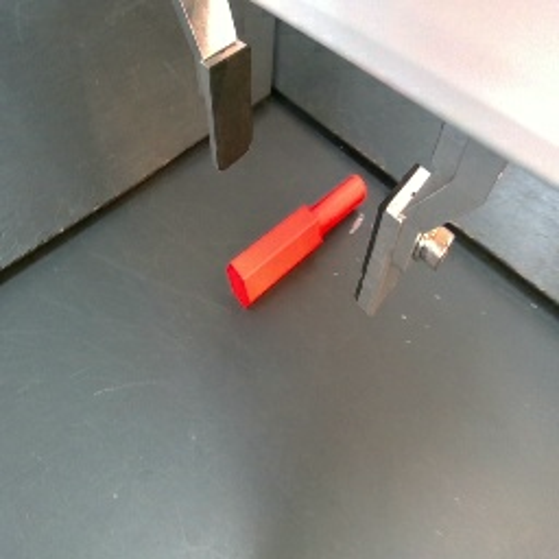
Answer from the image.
Prompt: Along the camera's depth axis, how much farther is the spot at (422, 450) than the spot at (446, 68)?
A. 0.094m
B. 0.213m
C. 0.142m
Response: A. 0.094m

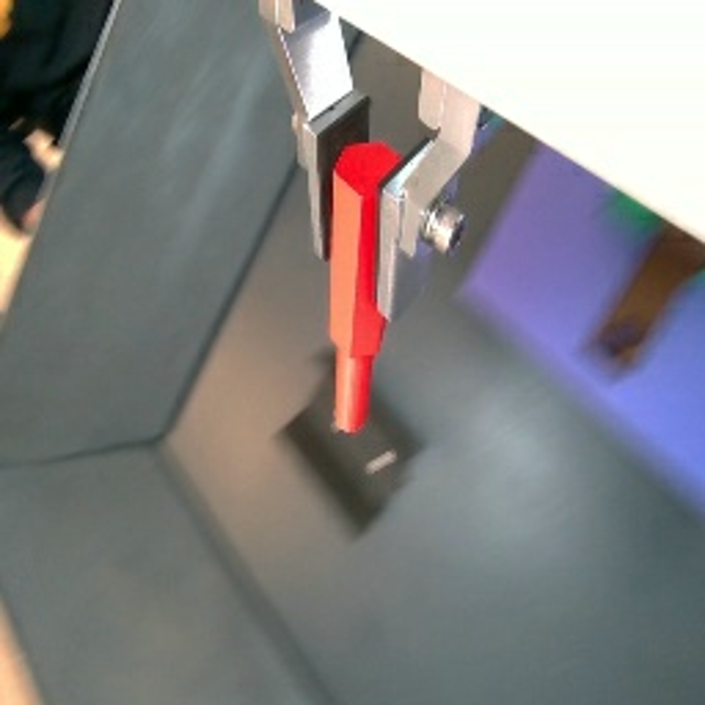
Prompt: Along the camera's depth axis, how much farther is the spot at (260, 623) than the spot at (656, 601)?
A. 0.141m
B. 0.065m
Response: A. 0.141m

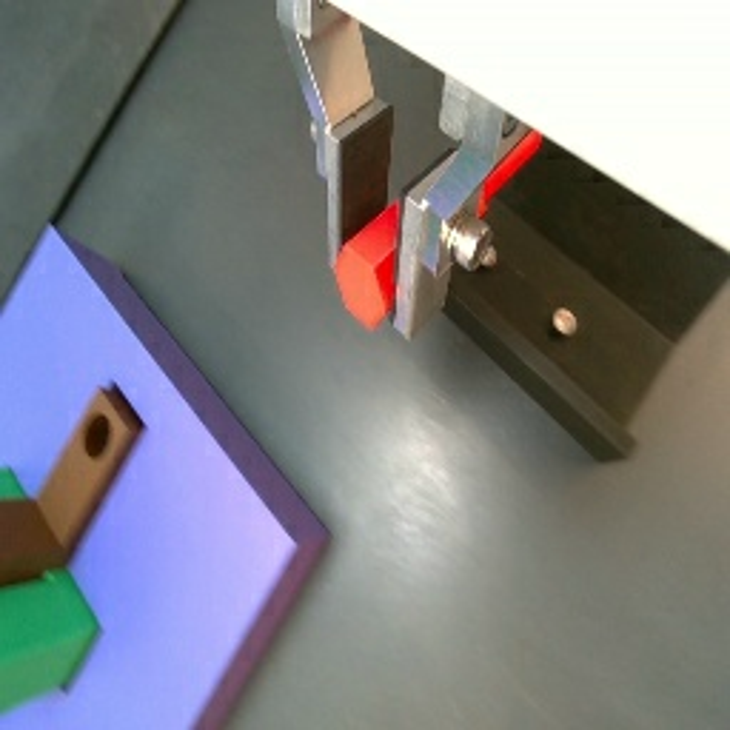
Prompt: Along the camera's depth axis, how much farther is the spot at (158, 84) than the spot at (124, 605)?
A. 0.197m
B. 0.075m
C. 0.121m
D. 0.046m
Response: C. 0.121m

